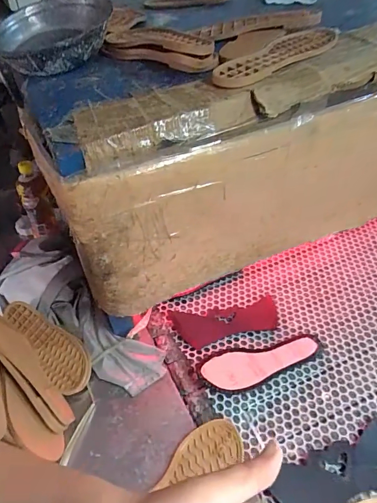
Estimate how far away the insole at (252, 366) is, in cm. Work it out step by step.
Edges: (199, 373), (319, 348)
Physical size ≈ 21.5 cm
Apparent size = √((319 − 199)² + (373 − 348)²) = 123 px
Focal length ≈ 370 px
Depth = focal length × physical size ÷ apparent size = 370 × 21.5 ÷ 123 = 64.7 cm
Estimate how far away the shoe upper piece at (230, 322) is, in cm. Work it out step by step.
Edges: (174, 328), (277, 312)
Physical size ≈ 20.9 cm
Apparent size = √((277 − 174)² + (328 − 312)²) = 104 px
Depth = focal length × physical size ÷ apparent size = 370 × 20.9 ÷ 104 = 74.4 cm
